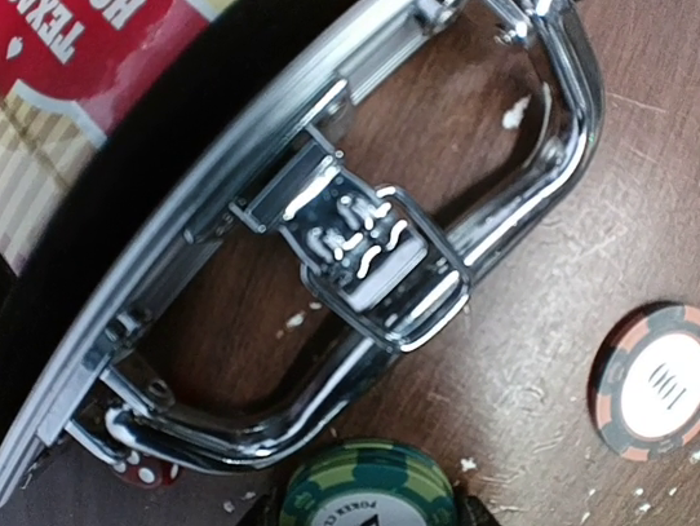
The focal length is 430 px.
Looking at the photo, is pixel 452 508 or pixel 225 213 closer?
pixel 225 213

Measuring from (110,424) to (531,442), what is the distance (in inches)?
3.39

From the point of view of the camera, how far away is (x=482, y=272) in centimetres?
7.4

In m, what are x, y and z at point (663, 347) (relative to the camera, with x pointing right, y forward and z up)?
(0.071, 0.079, -0.018)

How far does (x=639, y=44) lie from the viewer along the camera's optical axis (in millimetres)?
77

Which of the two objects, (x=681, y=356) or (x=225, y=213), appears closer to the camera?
(x=225, y=213)

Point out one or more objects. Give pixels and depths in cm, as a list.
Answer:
- green chip [367, 518]: 7.9 cm

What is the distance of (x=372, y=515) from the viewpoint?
0.08 metres

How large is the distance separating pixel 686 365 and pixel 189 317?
4.51 inches

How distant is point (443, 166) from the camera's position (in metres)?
0.08

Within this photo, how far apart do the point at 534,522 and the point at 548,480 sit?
0.01m

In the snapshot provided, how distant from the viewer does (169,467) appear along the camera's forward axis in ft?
0.26

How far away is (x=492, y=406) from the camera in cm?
8.6

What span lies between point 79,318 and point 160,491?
6.4 cm

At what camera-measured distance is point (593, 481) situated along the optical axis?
8.6cm

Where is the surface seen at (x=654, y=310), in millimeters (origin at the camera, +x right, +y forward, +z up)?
(67, 80, -10)

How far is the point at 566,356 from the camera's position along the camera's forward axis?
0.08m
